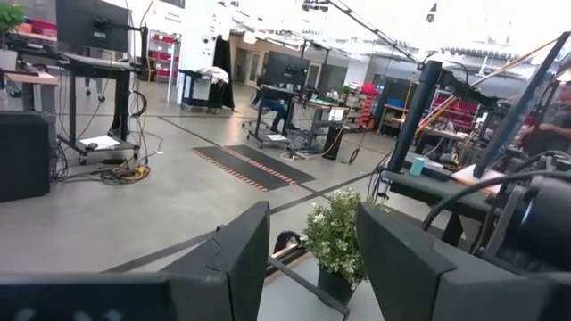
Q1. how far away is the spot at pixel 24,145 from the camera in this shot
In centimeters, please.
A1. 193

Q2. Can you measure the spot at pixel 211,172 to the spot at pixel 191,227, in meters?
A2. 1.07

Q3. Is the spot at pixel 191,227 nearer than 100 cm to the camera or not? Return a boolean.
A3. false

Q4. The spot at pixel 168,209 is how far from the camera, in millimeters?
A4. 2275

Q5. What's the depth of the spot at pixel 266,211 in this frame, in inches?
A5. 4

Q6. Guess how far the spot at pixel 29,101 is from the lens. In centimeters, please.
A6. 229

